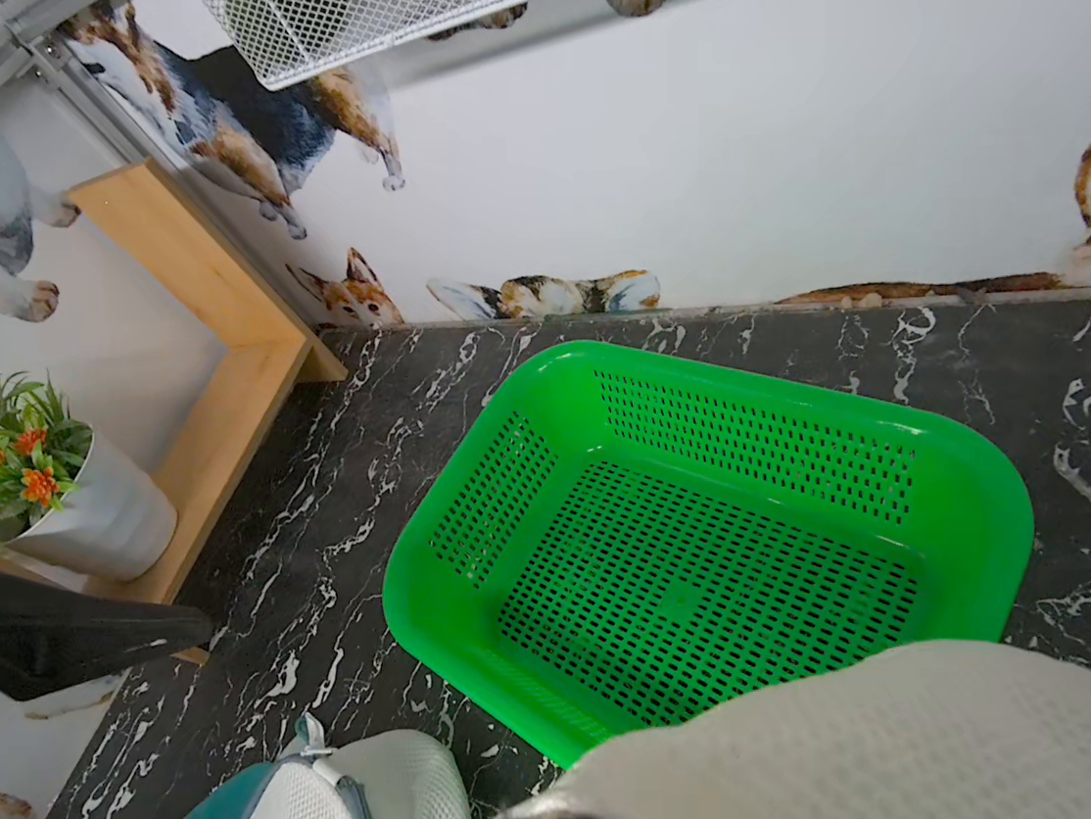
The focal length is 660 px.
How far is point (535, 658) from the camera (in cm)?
52.1
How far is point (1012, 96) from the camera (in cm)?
43.3
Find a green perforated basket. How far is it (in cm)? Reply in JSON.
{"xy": [681, 535], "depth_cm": 52.3}
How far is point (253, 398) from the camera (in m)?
0.769
